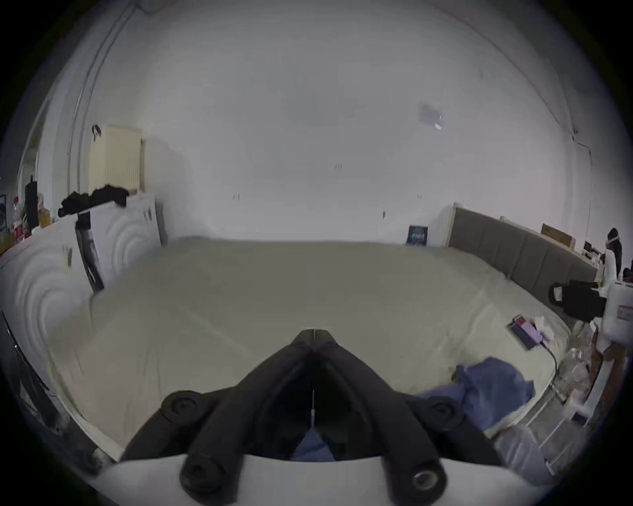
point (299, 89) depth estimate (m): 0.870
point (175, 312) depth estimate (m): 0.439
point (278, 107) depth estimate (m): 0.911
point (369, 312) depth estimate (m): 0.526
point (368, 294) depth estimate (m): 0.617
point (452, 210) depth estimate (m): 1.190
